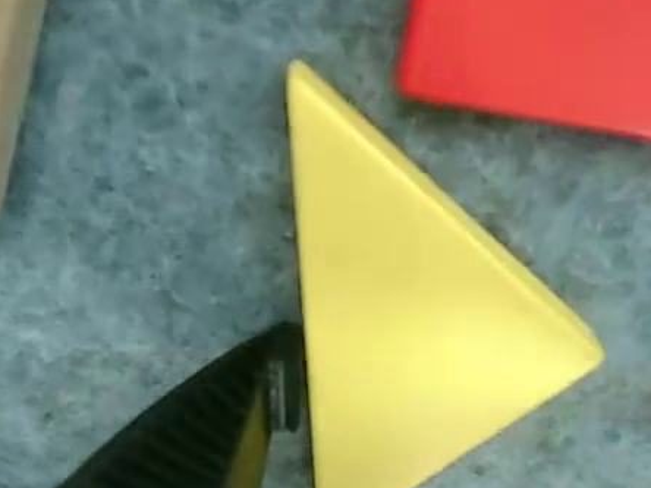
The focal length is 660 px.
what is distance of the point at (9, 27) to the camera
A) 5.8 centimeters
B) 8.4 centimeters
B)

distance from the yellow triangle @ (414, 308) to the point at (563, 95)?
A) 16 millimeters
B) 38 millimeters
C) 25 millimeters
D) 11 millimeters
B)

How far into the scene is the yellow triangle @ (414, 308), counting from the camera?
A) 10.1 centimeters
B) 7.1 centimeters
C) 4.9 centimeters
A)

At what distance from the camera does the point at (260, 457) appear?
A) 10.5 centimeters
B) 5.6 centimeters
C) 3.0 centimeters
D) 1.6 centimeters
A)

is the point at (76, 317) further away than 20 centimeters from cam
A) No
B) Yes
A)

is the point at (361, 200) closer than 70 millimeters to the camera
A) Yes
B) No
B)

